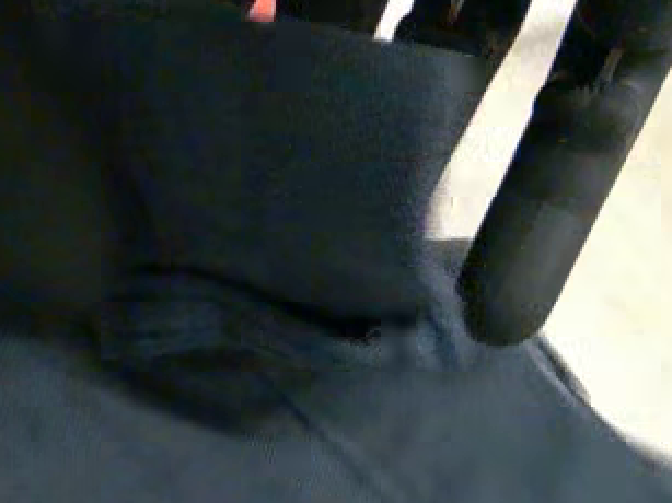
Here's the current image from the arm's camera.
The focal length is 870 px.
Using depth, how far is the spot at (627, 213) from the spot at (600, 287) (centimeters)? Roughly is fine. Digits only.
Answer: 7
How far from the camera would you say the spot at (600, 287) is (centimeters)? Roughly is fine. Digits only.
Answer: 74
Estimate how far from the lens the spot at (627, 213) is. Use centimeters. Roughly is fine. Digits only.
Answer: 77
